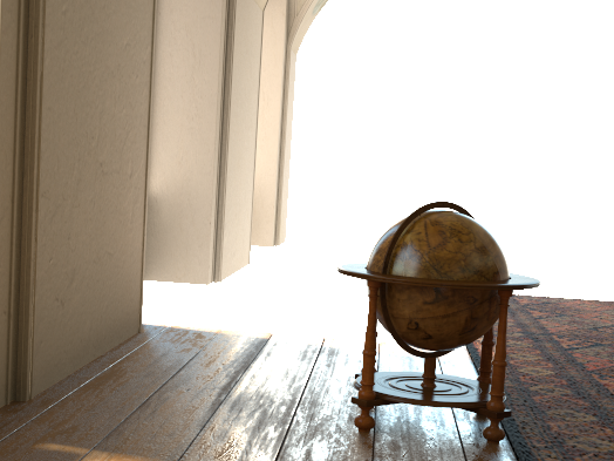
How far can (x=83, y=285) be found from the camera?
7775mm

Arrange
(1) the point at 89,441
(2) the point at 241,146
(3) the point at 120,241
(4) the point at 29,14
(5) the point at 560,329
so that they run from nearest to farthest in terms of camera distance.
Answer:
(1) the point at 89,441, (4) the point at 29,14, (3) the point at 120,241, (5) the point at 560,329, (2) the point at 241,146

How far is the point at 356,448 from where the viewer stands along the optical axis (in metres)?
6.06

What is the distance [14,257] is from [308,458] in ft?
7.51

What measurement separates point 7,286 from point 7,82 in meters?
1.27

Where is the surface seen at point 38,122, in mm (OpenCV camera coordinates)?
(-1715, -690, 6545)

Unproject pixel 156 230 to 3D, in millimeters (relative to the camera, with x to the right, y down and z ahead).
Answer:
(-2051, -1, 14046)

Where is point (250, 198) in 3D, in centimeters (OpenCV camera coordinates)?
(-94, -52, 1715)

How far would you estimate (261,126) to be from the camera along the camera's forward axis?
21.8 metres

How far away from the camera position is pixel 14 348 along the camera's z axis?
21.6 feet

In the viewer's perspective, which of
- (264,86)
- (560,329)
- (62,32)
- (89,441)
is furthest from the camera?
(264,86)

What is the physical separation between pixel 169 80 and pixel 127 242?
533 centimetres

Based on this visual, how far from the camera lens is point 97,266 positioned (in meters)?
8.14

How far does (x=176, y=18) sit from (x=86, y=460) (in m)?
9.43

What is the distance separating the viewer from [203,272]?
14.0 m

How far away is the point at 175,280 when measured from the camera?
14.1 metres

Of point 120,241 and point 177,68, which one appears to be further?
point 177,68

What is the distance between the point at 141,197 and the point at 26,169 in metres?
2.98

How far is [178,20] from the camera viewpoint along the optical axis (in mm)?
13884

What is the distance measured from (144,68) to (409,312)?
4.06 metres

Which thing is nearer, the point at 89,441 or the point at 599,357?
the point at 89,441

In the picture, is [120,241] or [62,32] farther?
[120,241]

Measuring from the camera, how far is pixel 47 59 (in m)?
6.66
